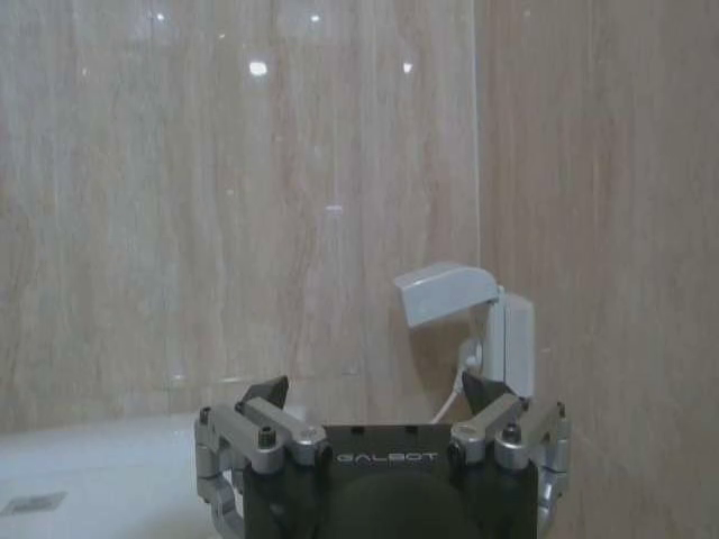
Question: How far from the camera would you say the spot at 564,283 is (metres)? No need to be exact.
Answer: 0.36 metres

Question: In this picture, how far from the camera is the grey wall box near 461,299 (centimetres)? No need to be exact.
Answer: 43 centimetres

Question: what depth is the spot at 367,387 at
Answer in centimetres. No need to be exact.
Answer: 47 centimetres

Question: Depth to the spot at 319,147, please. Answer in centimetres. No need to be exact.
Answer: 48 centimetres

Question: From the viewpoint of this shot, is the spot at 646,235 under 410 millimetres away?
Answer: yes

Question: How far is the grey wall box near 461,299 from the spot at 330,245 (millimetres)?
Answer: 171 millimetres

